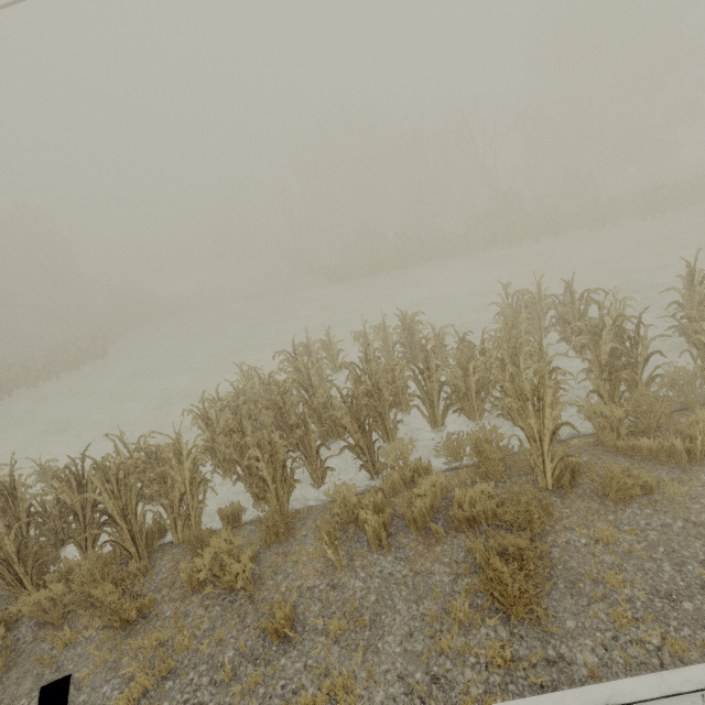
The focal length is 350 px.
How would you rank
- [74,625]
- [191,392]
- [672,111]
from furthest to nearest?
1. [672,111]
2. [191,392]
3. [74,625]

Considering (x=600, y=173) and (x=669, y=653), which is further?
(x=600, y=173)

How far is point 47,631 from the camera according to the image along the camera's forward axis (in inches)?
182

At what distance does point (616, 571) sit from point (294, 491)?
4.84 metres

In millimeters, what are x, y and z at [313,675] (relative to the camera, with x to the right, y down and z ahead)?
(-372, 3076, 3354)

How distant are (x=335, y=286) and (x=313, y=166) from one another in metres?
26.1

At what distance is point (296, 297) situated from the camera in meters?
29.4

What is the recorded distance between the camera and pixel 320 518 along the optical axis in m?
5.27

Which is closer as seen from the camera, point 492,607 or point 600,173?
point 492,607

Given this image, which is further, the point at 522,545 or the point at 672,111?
the point at 672,111

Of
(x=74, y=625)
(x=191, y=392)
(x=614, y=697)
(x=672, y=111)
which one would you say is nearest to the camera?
(x=614, y=697)

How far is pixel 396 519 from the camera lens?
4.84 meters

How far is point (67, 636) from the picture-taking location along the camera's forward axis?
4.31 metres

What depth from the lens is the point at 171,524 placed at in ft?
18.8

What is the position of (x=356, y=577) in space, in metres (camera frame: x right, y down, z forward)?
(0.05, 2.67, 4.18)

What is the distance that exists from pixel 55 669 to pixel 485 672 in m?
4.81

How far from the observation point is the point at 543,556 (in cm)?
349

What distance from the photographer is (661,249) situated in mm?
14977

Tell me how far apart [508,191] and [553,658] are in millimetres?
31247

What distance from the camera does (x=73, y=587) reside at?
4535mm
